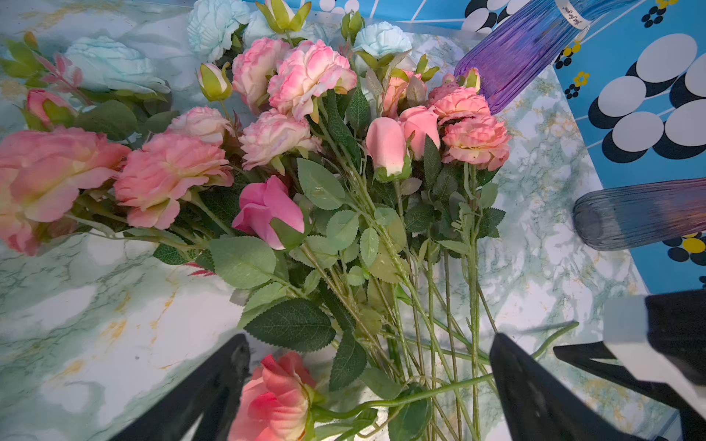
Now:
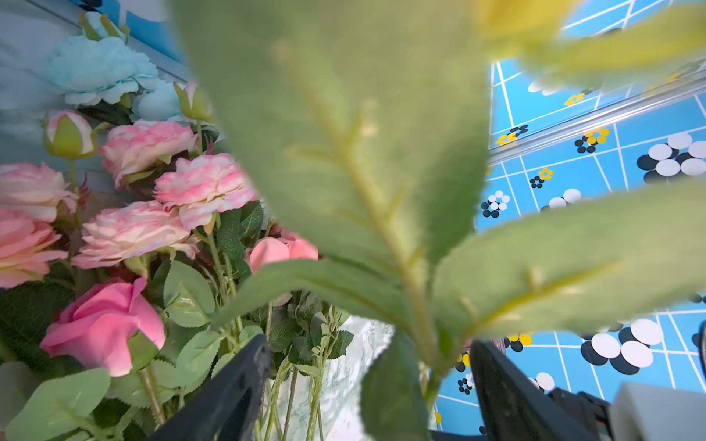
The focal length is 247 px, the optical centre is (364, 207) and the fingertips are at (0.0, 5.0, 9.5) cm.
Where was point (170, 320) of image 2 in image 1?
[313, 205]
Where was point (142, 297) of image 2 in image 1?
[282, 190]
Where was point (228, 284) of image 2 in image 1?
[353, 173]
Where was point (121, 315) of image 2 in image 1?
[259, 208]
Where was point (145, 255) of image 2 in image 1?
[282, 155]
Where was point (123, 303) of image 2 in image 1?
[258, 198]
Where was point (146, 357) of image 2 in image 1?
[293, 236]
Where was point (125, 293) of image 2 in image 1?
[260, 191]
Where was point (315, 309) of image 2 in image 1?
[449, 190]
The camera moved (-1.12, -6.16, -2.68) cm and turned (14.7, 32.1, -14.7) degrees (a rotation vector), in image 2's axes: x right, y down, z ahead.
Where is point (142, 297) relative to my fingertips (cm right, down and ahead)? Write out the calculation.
Match in image 1: (282, 190)
Lens distortion: small
Without the rotation = (282, 190) rotated by (-14.7, -32.1, 14.7) degrees = (68, 208)
Shift in y = 208 - 297 = -89 px
Pixels from centre = 208 - 207 = 1 px
Depth = (focal length * move down - pixels from centre * move ahead) / shift = (247 * (-6.16) - 1 * (-2.68)) / (-89) = (-1521.52 - (-2.68)) / (-89) = -1518.84 / (-89) = 17.1 cm
Right of the camera: about -15.4 cm
Down from the camera: about 5.9 cm
Offset = (right, down, depth) - fingertips = (-15.4, 5.9, 17.1) - (0.0, 5.0, 9.5) = (-15.4, 0.9, 7.6) cm
Is that point where the fingertips would close? no
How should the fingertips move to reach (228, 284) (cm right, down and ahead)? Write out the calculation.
Match in image 1: (353, 173)
Lens distortion: small, but non-square pixels can throw off triangulation
Depth by eye: about 23.1 cm
Right of the camera: about -12.8 cm
Down from the camera: about 6.8 cm
Offset = (right, down, depth) - fingertips = (-12.8, 6.8, 23.1) - (0.0, 5.0, 9.5) = (-12.8, 1.8, 13.6) cm
Is that point where the fingertips would close? no
